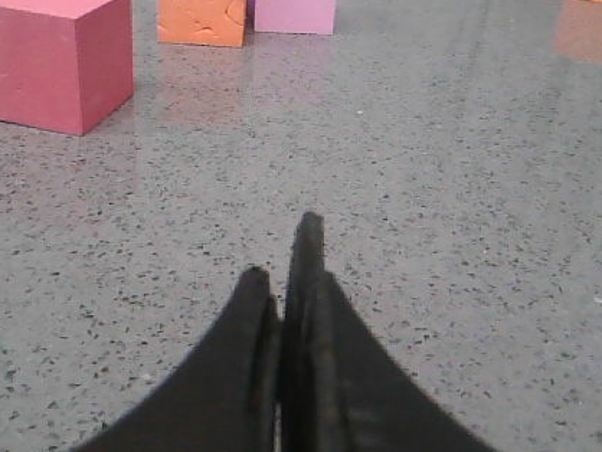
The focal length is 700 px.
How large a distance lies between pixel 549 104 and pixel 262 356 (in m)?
0.383

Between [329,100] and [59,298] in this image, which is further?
[329,100]

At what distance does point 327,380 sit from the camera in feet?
0.263

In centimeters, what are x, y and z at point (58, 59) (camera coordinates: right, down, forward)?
(-11.6, -7.9, 33.1)

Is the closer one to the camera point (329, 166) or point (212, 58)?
point (329, 166)

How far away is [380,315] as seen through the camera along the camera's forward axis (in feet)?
0.816

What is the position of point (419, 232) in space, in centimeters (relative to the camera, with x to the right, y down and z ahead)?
(5.0, 0.3, 29.7)

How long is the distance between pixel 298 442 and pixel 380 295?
17.4 cm

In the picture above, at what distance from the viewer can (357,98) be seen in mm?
419

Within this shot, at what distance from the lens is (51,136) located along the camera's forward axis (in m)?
0.349

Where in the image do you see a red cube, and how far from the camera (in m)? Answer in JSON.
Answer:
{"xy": [46, 51], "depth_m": 0.330}

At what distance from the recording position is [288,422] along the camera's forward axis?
0.095m

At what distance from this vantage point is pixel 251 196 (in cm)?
31.2

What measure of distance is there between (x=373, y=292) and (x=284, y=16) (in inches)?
12.35

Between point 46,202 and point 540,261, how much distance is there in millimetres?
203

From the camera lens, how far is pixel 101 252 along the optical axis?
0.883 ft

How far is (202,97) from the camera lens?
40.5cm

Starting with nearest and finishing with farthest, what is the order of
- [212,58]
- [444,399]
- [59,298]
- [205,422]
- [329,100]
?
1. [205,422]
2. [444,399]
3. [59,298]
4. [329,100]
5. [212,58]
